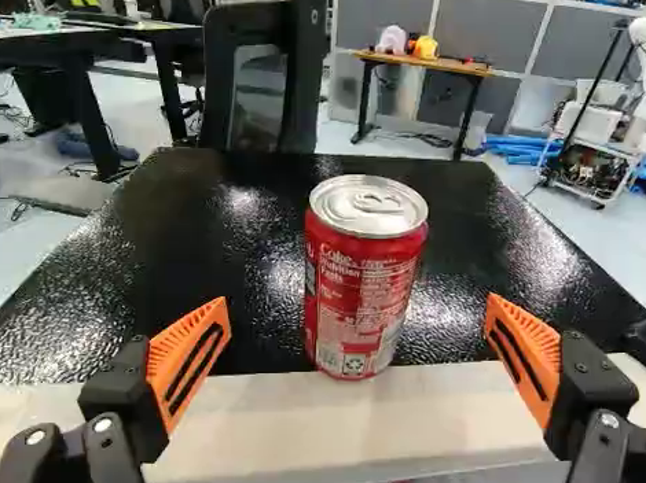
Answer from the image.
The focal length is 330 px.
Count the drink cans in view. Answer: Just one
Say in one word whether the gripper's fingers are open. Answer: Yes
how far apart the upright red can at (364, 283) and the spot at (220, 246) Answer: 18.5 cm
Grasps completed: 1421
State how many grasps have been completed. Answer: 1421 grasps have been completed.
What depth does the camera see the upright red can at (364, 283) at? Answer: 14.6 cm
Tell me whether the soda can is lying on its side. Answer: No, it isn't.
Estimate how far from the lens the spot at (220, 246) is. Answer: 29.7 cm
